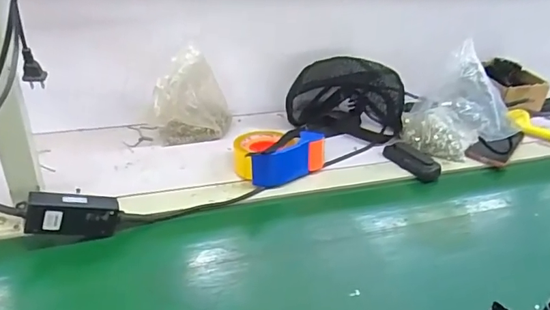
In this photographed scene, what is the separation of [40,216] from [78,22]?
365 mm

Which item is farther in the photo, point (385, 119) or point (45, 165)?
point (385, 119)

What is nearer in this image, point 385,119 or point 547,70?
point 385,119

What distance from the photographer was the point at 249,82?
1014mm

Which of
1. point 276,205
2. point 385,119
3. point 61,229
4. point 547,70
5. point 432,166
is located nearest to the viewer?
point 61,229

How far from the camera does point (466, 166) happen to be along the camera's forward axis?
909 mm

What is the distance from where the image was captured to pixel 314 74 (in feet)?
3.07

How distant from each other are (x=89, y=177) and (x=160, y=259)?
217 millimetres

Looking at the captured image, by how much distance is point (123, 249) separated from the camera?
680mm

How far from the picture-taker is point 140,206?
727mm

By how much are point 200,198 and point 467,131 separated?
1.633 feet

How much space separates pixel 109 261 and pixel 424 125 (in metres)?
0.63

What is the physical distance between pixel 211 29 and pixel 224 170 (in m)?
0.32

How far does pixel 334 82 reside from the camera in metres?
0.95

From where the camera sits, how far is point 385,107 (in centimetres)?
101.5

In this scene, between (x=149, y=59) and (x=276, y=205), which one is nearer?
(x=276, y=205)

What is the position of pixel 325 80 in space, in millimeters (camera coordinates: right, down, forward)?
(100, -149, 942)

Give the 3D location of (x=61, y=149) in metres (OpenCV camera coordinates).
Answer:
(-0.385, -0.010, 0.850)

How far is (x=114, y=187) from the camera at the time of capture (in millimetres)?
771

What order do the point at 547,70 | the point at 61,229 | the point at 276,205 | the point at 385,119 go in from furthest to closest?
1. the point at 547,70
2. the point at 385,119
3. the point at 276,205
4. the point at 61,229

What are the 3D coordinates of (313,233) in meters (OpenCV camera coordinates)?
(0.060, 0.122, 0.735)

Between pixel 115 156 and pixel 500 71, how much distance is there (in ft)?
2.92

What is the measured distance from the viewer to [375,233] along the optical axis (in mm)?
734
